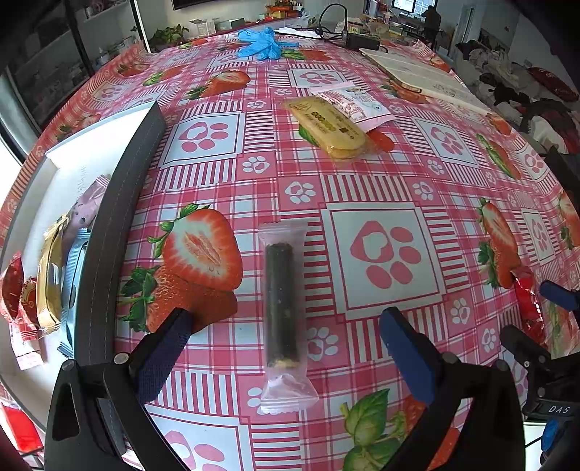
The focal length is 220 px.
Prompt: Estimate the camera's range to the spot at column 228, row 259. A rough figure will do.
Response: ~12 cm

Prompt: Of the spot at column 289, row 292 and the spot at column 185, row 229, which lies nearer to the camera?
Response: the spot at column 289, row 292

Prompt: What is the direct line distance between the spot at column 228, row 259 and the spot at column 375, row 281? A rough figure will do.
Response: ~8 cm

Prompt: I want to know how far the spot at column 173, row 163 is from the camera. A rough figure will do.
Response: ~16 cm

